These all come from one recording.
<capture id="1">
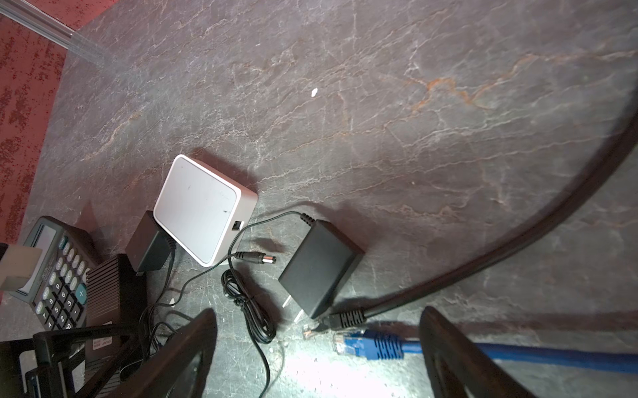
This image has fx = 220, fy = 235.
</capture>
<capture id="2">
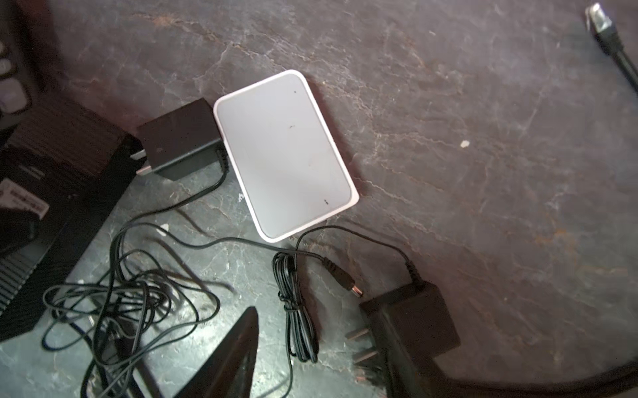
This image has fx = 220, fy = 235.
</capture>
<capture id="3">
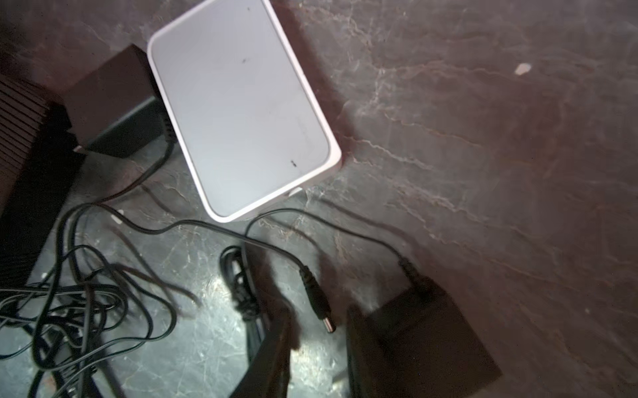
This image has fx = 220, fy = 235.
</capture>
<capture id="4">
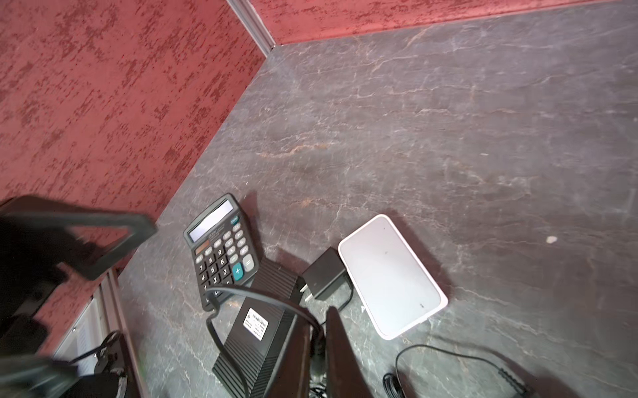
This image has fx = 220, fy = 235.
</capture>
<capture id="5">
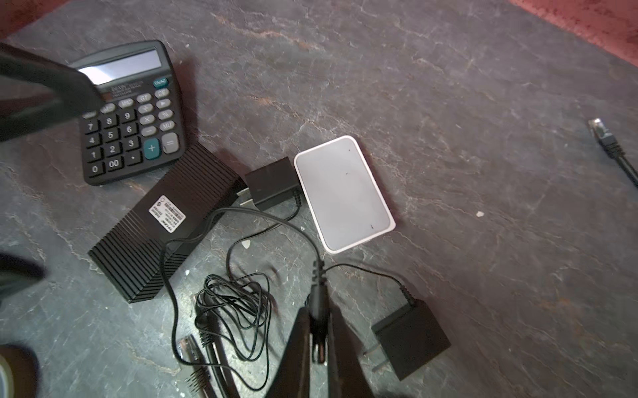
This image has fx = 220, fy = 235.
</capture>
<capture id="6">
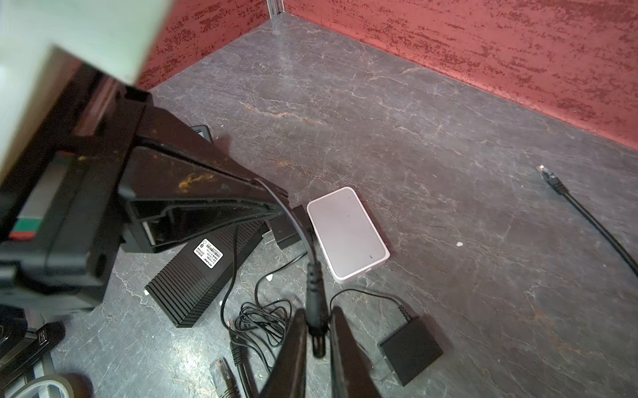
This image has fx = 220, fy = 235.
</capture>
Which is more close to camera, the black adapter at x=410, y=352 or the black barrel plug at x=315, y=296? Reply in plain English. Looking at the black adapter at x=410, y=352 and the black barrel plug at x=315, y=296, the camera sits closer to the black barrel plug.
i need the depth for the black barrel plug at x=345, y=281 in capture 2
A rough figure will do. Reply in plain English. The black barrel plug at x=345, y=281 in capture 2 is at a depth of 0.15 meters.
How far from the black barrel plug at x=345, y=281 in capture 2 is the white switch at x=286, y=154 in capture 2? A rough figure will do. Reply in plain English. The segment joining the white switch at x=286, y=154 in capture 2 and the black barrel plug at x=345, y=281 in capture 2 has a length of 0.09 meters.
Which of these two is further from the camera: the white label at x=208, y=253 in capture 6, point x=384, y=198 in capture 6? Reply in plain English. Comparing point x=384, y=198 in capture 6 and the white label at x=208, y=253 in capture 6, the more distant object is point x=384, y=198 in capture 6.
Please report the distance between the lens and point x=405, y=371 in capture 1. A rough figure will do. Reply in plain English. Point x=405, y=371 in capture 1 is at a depth of 0.13 meters.
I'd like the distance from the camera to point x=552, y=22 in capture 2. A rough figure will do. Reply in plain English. The camera is separated from point x=552, y=22 in capture 2 by 0.20 meters.
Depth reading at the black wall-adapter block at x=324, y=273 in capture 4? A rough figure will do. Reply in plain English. The photo places the black wall-adapter block at x=324, y=273 in capture 4 at a depth of 0.26 meters.
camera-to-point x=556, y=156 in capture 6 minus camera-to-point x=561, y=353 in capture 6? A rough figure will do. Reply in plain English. Depth-wise, point x=556, y=156 in capture 6 exceeds point x=561, y=353 in capture 6 by 0.11 meters.
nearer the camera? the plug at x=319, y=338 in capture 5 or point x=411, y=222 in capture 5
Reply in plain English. From the camera's viewpoint, the closer of the plug at x=319, y=338 in capture 5 and point x=411, y=222 in capture 5 is the plug at x=319, y=338 in capture 5.
